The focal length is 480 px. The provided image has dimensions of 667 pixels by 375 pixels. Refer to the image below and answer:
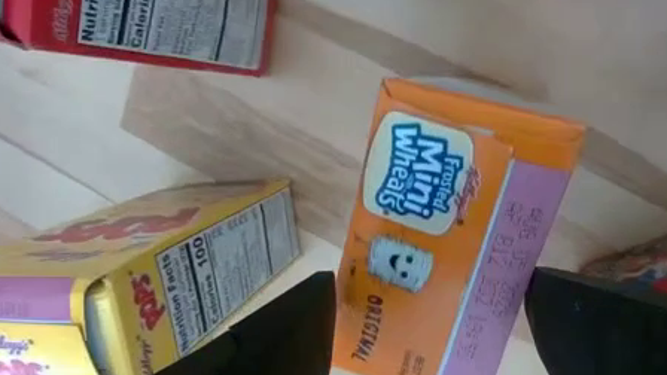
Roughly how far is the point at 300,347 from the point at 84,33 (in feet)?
0.35

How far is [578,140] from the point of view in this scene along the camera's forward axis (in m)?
0.09

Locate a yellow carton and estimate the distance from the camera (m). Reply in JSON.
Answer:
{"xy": [112, 286], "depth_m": 0.140}

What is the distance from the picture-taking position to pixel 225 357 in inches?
2.68

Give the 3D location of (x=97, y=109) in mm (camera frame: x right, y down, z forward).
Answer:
(-128, -42, 280)

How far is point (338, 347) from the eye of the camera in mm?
112

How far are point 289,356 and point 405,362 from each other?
0.04 m

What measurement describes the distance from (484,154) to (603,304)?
3.6 centimetres

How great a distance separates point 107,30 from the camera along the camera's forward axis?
0.14 metres

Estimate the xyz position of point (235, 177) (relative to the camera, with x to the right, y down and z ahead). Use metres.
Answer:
(-0.050, -0.005, 0.258)

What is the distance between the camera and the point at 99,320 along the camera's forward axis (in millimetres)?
139

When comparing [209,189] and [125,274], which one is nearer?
[125,274]

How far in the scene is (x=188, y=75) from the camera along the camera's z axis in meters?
0.26

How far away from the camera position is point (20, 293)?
0.14 meters

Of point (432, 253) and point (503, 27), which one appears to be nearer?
point (432, 253)

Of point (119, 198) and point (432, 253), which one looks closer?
point (432, 253)

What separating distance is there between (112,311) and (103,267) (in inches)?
0.54

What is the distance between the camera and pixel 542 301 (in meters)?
0.09
